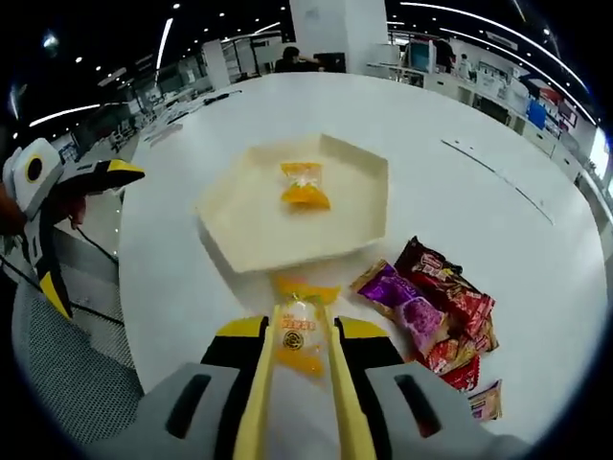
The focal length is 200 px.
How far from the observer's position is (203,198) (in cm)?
21.0

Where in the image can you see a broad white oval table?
[460,105]

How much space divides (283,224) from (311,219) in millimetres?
29

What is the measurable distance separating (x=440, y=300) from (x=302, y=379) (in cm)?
11.4

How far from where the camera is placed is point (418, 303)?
0.118 meters

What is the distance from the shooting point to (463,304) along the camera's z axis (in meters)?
0.106

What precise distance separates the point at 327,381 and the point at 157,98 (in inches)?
268.07

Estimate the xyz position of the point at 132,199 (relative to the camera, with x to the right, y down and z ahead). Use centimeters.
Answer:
(-36.3, -6.6, 31.3)

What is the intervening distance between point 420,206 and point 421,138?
8.02 inches

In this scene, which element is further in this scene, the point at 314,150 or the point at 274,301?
the point at 314,150

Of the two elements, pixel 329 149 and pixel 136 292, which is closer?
pixel 136 292

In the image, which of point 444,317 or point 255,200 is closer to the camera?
point 444,317

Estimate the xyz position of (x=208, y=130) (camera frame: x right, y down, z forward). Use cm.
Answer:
(-26.5, -27.9, 47.0)

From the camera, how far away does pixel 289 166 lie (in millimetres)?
232

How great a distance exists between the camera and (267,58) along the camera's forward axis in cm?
425.9

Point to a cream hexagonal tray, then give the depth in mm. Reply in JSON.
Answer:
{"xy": [239, 225], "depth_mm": 211}

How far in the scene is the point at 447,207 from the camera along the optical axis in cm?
19.7

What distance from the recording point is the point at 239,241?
196 mm

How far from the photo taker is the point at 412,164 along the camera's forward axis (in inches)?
10.07
